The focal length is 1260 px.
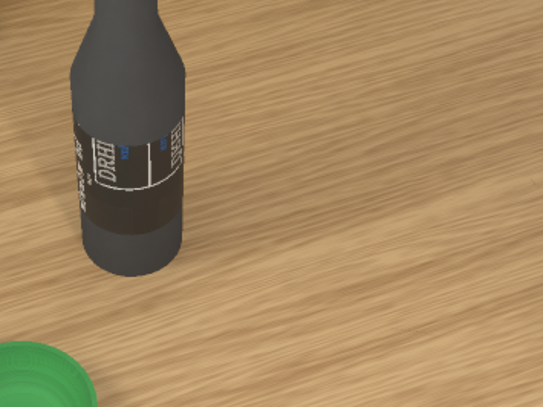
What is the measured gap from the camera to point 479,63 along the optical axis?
86.5 cm

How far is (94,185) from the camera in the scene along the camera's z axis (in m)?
0.679

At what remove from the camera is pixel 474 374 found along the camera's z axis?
0.711 meters

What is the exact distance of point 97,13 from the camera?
0.603 m

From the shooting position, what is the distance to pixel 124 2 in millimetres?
588

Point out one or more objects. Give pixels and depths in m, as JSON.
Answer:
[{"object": "bottle", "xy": [129, 109], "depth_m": 0.626}]
